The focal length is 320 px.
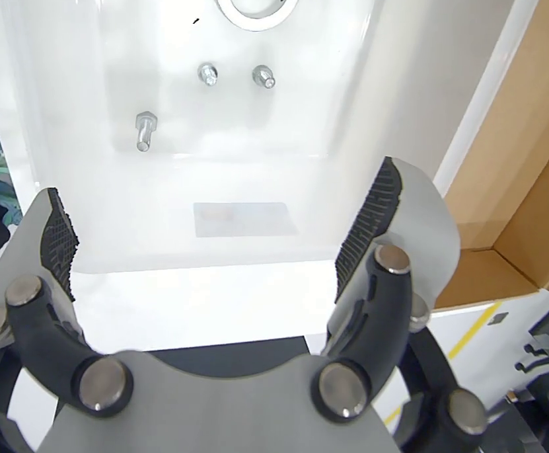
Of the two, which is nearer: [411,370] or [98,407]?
[98,407]

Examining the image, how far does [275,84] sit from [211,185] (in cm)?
9.4

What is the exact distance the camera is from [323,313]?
414 millimetres

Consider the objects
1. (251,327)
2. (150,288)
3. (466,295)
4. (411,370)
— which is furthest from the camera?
(251,327)

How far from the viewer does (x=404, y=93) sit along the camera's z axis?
24.0 centimetres

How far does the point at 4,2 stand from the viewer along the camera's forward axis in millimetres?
81

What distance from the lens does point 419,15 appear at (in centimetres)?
20.4

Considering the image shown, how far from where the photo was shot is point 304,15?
0.182 m

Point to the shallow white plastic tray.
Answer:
[18,30]

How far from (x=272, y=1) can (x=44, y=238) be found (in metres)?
0.175

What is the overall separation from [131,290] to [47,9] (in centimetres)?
24.9

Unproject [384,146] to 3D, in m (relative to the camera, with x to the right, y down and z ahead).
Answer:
(0.089, -0.067, 0.270)

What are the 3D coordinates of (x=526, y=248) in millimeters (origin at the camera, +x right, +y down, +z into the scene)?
(277, 24, 386)

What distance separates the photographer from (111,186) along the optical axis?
22.8 centimetres

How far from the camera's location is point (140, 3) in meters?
0.152

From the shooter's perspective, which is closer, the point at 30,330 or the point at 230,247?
the point at 30,330

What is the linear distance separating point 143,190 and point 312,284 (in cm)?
21.4

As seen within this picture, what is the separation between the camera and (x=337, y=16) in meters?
0.188
